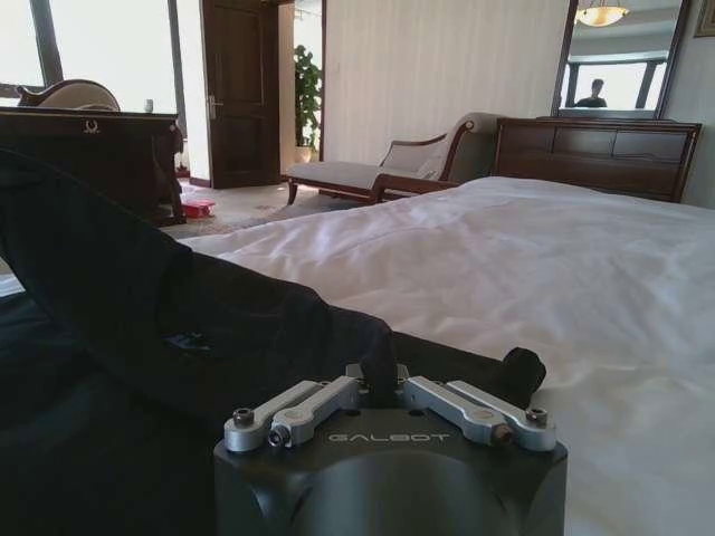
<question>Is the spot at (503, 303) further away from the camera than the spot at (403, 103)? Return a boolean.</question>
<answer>False</answer>
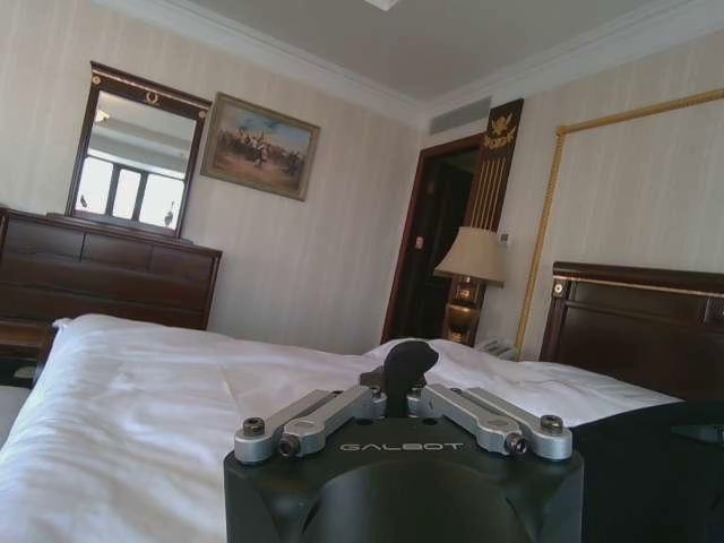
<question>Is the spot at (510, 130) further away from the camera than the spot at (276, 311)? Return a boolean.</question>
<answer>False</answer>
